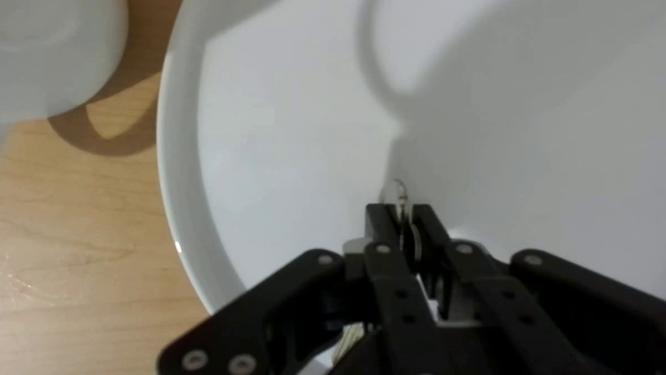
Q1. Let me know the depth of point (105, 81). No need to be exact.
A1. 16 centimeters

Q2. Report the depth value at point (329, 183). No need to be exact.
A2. 17 centimeters

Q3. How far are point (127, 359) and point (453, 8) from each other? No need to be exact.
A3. 20 centimeters

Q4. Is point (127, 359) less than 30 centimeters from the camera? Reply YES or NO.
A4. YES

